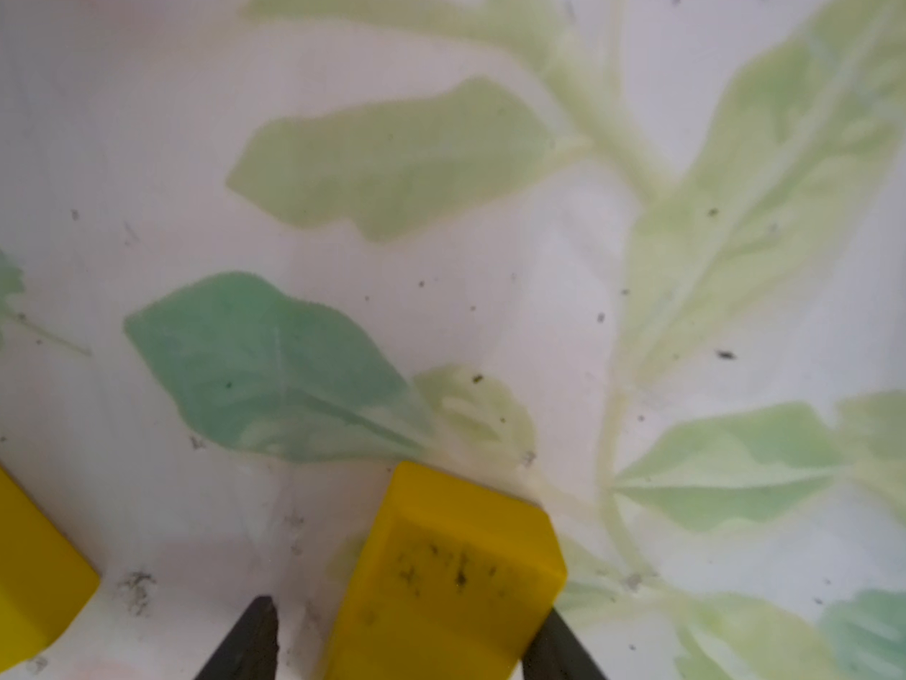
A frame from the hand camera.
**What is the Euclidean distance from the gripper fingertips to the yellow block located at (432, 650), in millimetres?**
14 millimetres away.

